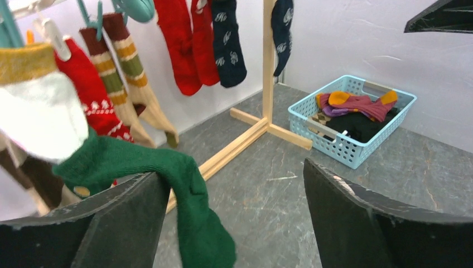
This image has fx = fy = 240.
Which way should the end effector shift to line up with the fabric near (283, 32), left or right? Answer: right
Is it a move to the right to line the TCP up with the striped sock near (101, 56)? Answer: no
How far forward until the jaws are level with the fabric near (283, 32) in mm? Answer: roughly 302 mm
